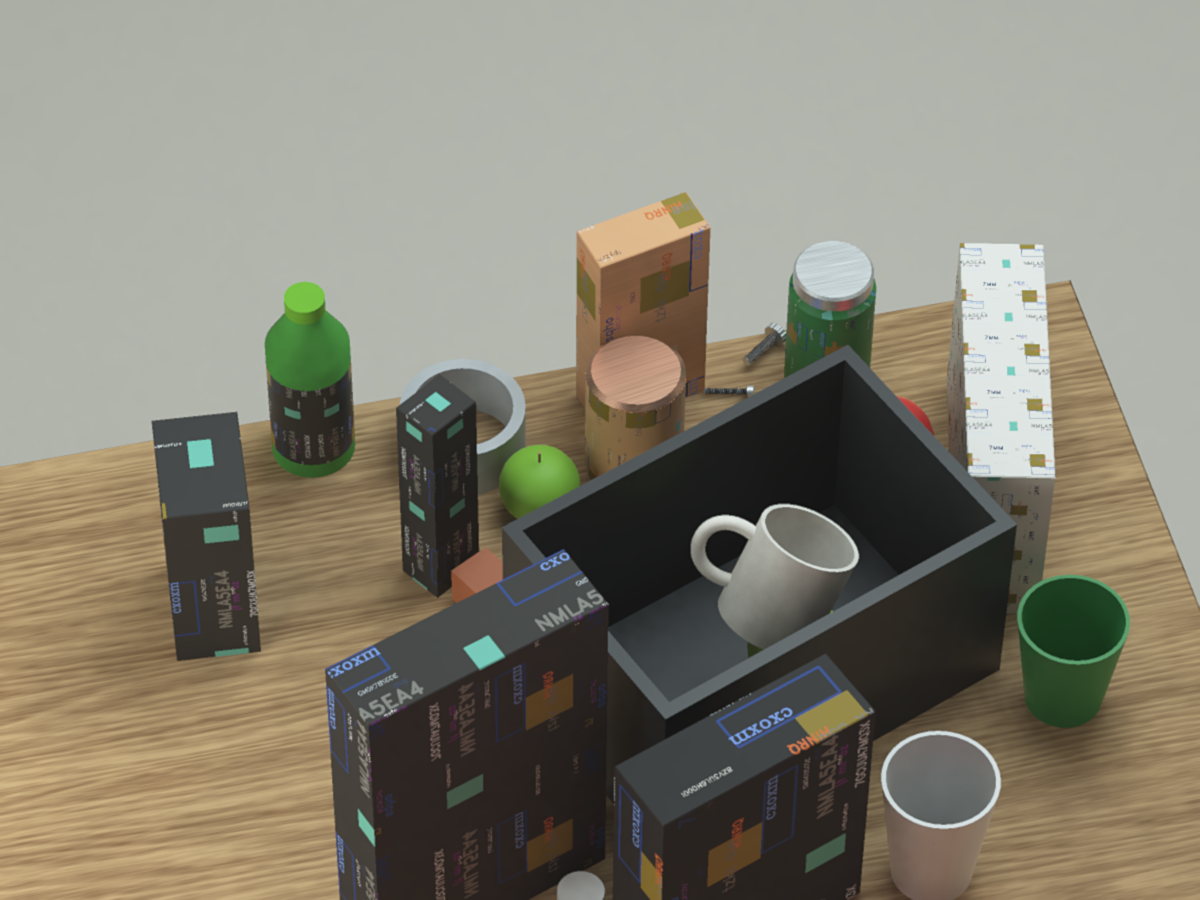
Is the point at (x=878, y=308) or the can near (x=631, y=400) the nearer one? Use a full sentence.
Between the point at (x=878, y=308) and the can near (x=631, y=400), the one that comes first in depth is the can near (x=631, y=400).
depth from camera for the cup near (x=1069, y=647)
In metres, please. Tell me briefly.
The scene depth at the cup near (x=1069, y=647) is 3.46 meters.
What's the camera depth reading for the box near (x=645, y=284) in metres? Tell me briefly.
The depth of the box near (x=645, y=284) is 3.51 meters.
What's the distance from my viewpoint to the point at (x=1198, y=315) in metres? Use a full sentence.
Relative to the camera, the point at (x=1198, y=315) sits at a depth of 4.58 meters.
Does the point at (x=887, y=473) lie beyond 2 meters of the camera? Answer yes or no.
Yes.
